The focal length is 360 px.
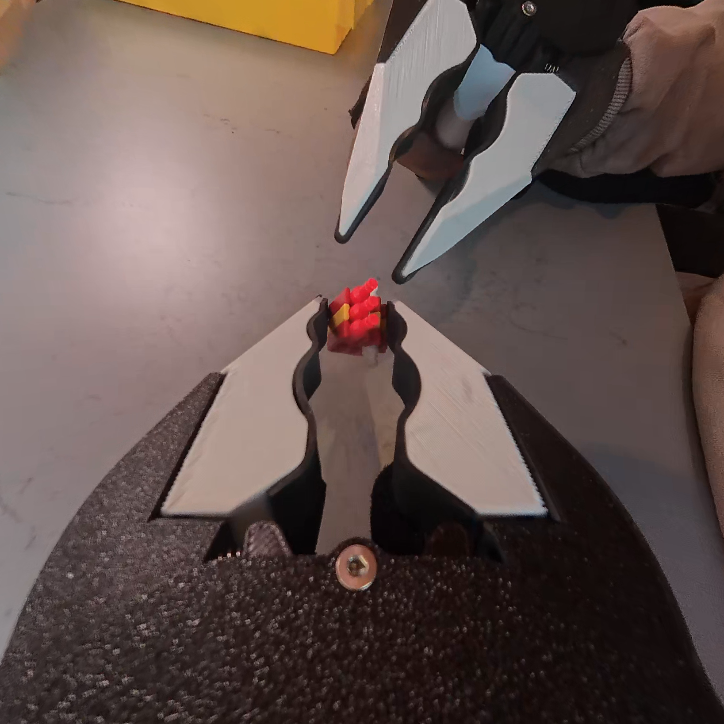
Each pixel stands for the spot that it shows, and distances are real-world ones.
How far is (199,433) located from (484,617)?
63 mm

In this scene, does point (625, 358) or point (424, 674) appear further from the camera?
point (625, 358)

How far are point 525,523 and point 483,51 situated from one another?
186 millimetres

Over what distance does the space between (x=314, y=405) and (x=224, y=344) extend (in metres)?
0.06

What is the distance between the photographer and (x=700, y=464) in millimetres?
188

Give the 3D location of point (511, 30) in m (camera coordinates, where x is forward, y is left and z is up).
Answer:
(0.136, -0.060, 0.134)

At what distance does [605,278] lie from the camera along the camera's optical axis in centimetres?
24.0

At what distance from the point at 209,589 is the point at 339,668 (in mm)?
20

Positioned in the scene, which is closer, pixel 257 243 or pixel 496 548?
pixel 496 548

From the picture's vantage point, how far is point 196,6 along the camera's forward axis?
0.32 metres

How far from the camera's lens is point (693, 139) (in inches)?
9.62

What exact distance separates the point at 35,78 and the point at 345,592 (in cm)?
42.4

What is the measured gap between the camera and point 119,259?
20.5 cm

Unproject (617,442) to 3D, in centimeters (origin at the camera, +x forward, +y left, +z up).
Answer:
(18.9, -13.3, -4.1)

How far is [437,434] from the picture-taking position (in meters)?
0.08

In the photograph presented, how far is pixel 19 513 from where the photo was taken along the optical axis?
0.15 metres

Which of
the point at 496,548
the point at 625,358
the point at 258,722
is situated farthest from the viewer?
the point at 625,358

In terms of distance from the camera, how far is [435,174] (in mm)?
211

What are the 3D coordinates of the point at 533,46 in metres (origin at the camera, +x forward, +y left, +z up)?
(0.136, -0.069, 0.128)

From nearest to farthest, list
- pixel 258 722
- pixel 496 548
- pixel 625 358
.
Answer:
pixel 258 722, pixel 496 548, pixel 625 358

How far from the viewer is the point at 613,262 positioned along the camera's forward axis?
0.812 feet

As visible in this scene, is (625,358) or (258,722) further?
(625,358)
